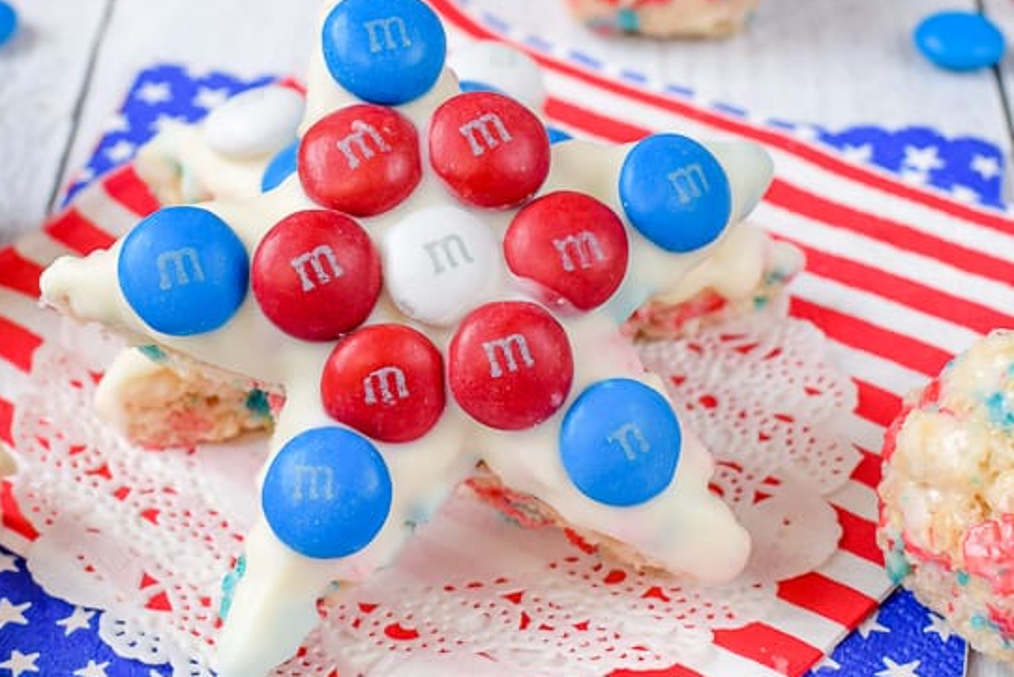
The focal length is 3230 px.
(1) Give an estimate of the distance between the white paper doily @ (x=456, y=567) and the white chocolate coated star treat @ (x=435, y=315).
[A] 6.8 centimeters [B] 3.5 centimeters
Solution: [B]
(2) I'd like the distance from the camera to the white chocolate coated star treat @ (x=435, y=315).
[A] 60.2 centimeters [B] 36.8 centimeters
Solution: [B]
